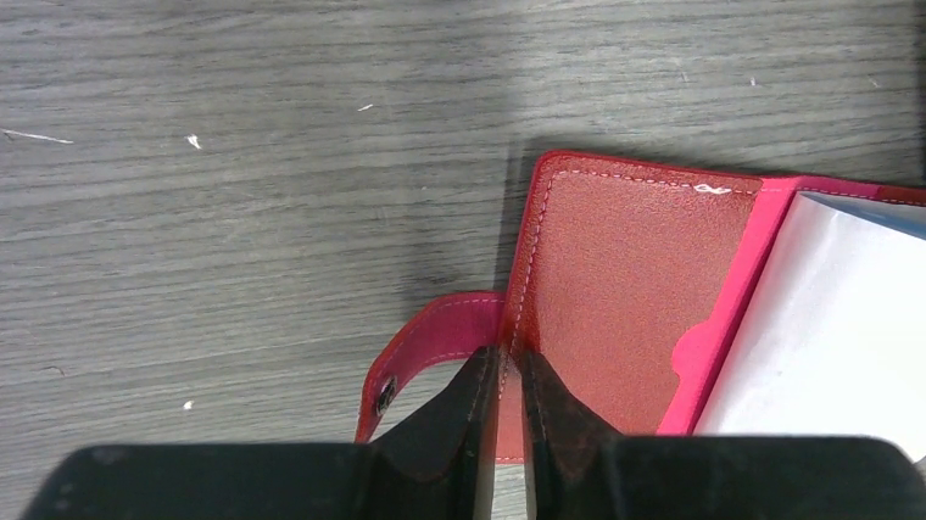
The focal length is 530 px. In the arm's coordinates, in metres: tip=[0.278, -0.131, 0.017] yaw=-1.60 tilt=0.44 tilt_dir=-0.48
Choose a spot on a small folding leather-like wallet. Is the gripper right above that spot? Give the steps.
Small folding leather-like wallet: at (647, 236)
Going straight down, the gripper lands at: (502, 349)
Gap right in the image ≈ 0.039 m
Gap up in the image ≈ 0.034 m
Image right, in the arm's axes = (cos(yaw), sin(yaw)) = (cos(-1.60), sin(-1.60)) = (-0.029, -1.000)
Image up, in the arm's axes = (-sin(yaw), cos(yaw)) = (1.000, -0.029)
Move = gap right × image right + gap up × image up = 0.039 × (-0.029, -1.000) + 0.034 × (1.000, -0.029) = (0.033, -0.040) m
New position = tip + move = (0.278, -0.131) + (0.033, -0.040) = (0.311, -0.171) m
Length of the move = √(0.033² + (-0.040)²) = 0.052 m
Lined up (within 0.02 m)? 0.052 ≥ 0.02, so no
